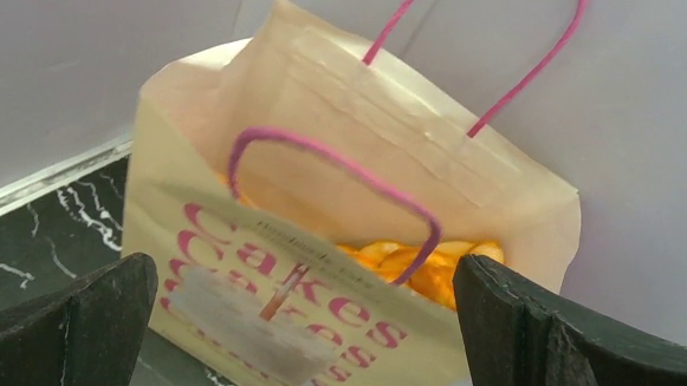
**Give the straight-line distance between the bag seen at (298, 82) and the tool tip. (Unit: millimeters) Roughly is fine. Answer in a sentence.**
Right now, the bag seen at (298, 82) is 203 mm from the gripper tips.

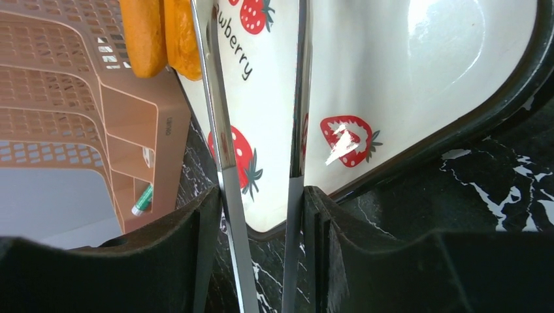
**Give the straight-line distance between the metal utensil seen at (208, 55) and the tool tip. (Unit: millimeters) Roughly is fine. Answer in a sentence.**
Right now, the metal utensil seen at (208, 55) is 71 mm from the gripper tips.

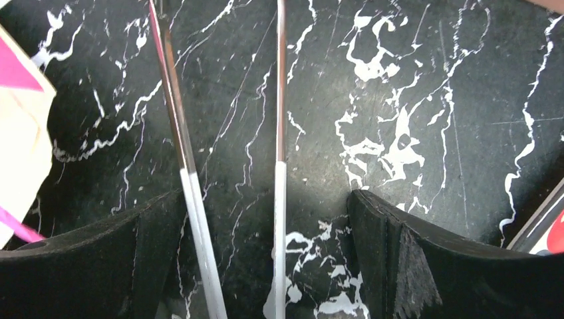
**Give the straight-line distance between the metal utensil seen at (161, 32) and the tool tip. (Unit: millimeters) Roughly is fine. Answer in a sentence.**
Right now, the metal utensil seen at (161, 32) is 116 mm from the gripper tips.

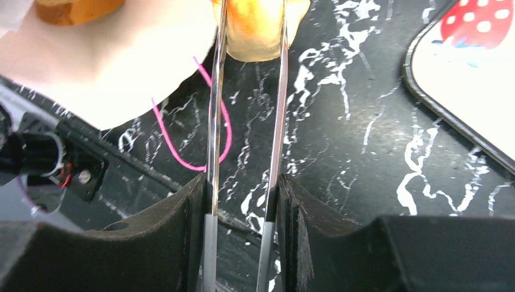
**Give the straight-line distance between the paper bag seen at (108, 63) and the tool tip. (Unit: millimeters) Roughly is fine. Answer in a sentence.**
Right now, the paper bag seen at (108, 63) is 226 mm from the gripper tips.

